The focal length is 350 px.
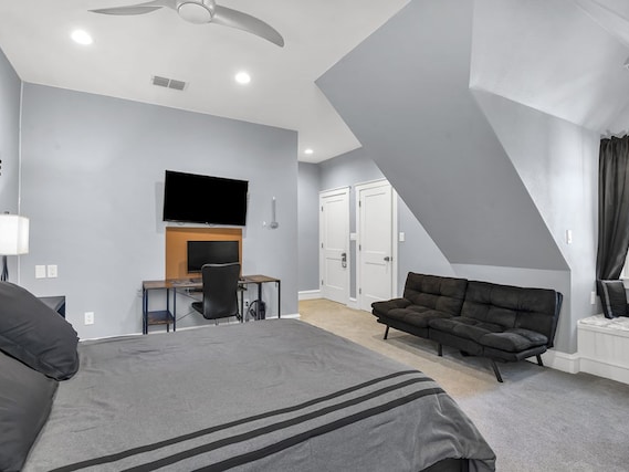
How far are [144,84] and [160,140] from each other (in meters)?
0.71

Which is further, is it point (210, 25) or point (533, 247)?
point (533, 247)

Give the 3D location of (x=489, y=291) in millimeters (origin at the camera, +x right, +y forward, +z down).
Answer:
(1795, 3693, 570)

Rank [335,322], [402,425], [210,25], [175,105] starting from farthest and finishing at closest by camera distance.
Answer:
1. [335,322]
2. [175,105]
3. [210,25]
4. [402,425]

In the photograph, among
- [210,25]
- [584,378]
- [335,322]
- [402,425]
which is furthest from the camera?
[335,322]

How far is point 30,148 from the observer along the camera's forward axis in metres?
3.49

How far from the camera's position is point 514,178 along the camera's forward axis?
296 cm

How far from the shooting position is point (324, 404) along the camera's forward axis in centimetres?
123

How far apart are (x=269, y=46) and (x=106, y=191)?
2428 millimetres

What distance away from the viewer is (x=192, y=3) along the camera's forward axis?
6.53 feet

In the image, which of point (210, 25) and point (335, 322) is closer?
point (210, 25)

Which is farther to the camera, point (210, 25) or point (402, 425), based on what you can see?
point (210, 25)

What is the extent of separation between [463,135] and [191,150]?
3108mm

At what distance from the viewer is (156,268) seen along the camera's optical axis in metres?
4.06

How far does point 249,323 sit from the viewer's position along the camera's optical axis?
234cm

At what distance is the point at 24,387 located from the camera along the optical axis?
3.47 ft

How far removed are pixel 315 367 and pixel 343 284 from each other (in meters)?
4.94

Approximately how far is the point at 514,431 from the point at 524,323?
1362 millimetres

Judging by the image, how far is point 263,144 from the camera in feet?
15.9

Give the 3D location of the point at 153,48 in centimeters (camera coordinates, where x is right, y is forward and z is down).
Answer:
(-138, 291, -160)

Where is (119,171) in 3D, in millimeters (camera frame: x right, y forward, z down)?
(-2235, 3908, -736)

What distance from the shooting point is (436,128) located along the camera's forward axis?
10.1 feet

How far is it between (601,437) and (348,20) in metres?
3.24
